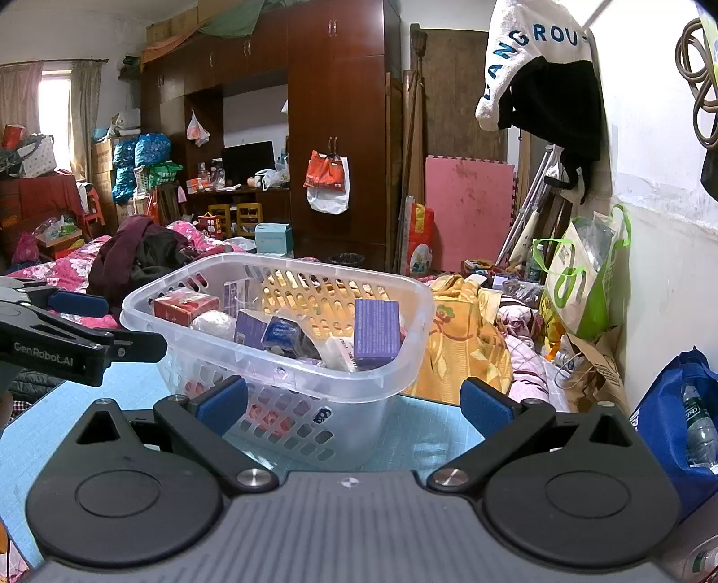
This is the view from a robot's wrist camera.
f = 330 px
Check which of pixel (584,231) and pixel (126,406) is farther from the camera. Pixel (584,231)
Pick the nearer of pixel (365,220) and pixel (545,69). Pixel (545,69)
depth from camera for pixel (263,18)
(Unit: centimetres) 195.9 cm
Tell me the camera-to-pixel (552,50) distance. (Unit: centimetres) 79.3 cm
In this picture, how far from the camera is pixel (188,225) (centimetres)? 169.5 cm
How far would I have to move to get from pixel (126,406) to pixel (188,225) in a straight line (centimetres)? 162.6 cm
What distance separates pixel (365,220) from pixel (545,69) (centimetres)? 174.8 cm
